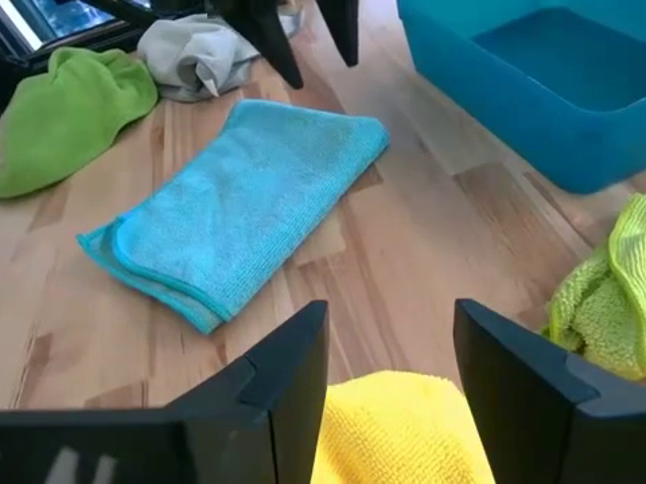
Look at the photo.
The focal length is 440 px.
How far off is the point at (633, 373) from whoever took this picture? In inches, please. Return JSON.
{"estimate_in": 6.8}

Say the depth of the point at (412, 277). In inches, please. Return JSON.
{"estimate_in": 10.2}

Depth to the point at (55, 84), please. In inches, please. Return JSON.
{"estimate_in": 19.0}

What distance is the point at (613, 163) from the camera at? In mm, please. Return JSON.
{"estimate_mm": 242}

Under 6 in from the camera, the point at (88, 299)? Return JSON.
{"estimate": false}

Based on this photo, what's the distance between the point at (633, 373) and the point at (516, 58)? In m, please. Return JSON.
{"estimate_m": 0.312}

